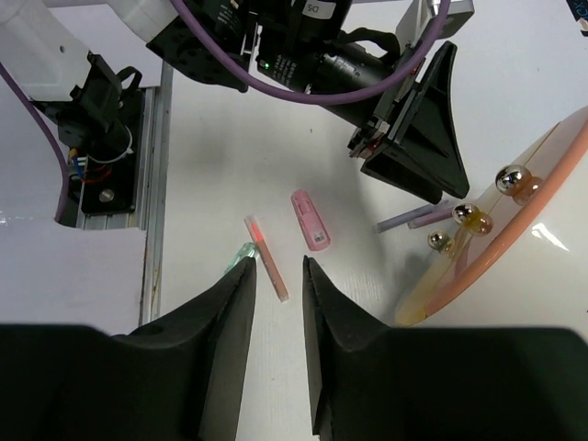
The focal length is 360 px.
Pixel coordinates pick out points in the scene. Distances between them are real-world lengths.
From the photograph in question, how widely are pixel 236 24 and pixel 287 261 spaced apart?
271 millimetres

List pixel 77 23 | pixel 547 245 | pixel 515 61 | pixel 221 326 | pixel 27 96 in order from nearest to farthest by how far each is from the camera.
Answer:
1. pixel 221 326
2. pixel 547 245
3. pixel 27 96
4. pixel 515 61
5. pixel 77 23

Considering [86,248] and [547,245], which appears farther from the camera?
[86,248]

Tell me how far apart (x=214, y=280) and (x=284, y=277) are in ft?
0.286

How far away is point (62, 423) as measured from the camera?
0.032m

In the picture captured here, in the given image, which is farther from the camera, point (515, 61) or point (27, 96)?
point (515, 61)

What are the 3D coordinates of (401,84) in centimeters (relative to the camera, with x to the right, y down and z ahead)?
(8.6, -11.3, 28.4)

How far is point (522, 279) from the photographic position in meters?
0.207

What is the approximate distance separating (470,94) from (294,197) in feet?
1.043

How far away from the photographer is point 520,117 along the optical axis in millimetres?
524

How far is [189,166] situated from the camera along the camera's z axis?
1.666ft

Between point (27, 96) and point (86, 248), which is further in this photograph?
point (86, 248)

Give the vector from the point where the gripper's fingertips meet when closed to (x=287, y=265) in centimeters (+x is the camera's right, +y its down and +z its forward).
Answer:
(-0.3, 3.3, 30.4)

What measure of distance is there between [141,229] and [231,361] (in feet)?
1.382

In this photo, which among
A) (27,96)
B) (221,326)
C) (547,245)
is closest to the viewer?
(221,326)

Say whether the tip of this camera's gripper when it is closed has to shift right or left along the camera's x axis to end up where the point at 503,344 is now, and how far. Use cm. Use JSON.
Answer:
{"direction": "right", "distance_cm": 2.6}

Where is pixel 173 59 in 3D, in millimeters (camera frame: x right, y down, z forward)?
(-99, -136, 292)

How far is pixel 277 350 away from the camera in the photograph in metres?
0.418

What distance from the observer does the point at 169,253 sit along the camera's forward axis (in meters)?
0.463

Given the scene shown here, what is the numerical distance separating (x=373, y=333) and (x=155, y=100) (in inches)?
22.51

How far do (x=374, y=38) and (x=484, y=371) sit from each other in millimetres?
320

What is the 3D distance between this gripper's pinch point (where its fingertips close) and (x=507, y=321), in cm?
15.9

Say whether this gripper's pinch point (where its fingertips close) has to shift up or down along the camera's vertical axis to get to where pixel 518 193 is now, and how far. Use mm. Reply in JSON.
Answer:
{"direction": "up", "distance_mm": 39}

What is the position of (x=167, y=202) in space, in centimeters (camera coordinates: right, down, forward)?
(-17.3, -3.2, 49.0)

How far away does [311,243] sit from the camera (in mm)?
452

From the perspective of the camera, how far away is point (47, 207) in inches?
19.26

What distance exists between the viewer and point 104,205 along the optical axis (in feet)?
1.573
